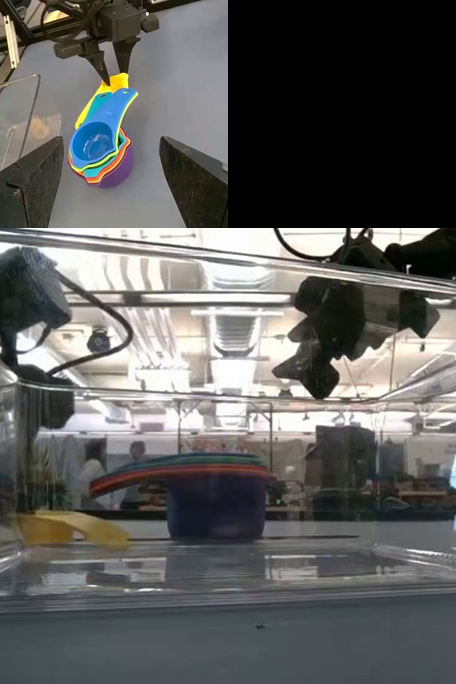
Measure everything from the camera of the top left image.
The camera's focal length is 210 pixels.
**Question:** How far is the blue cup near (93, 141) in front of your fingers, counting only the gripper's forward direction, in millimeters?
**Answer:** About 153 millimeters, forward only.

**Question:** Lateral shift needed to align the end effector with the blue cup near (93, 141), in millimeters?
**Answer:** Approximately 15 millimeters to the left.

